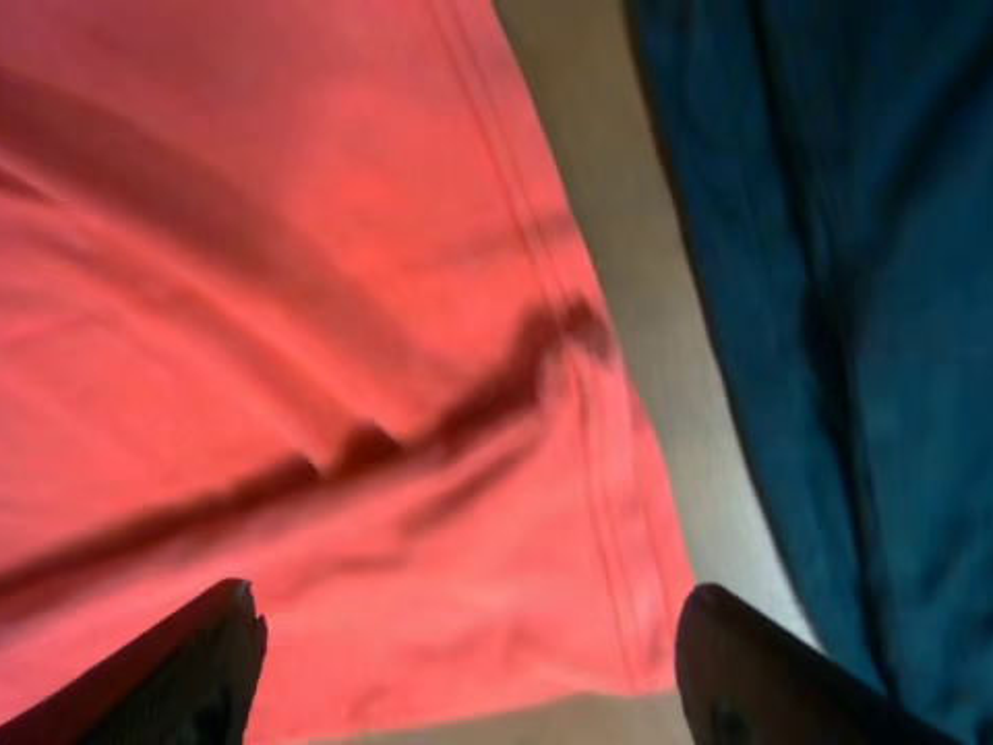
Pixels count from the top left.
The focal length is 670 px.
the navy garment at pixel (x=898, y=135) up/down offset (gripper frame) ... up by 0.053 meters
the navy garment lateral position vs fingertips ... right by 0.127 meters
